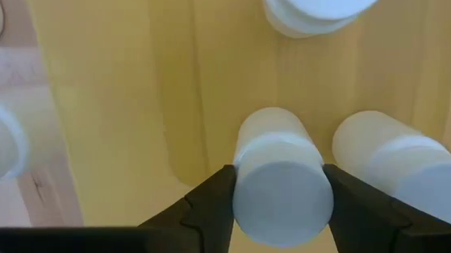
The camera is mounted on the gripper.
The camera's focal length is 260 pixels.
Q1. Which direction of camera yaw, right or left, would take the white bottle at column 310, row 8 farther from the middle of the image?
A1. left

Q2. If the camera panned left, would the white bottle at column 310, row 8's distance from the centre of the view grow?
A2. yes

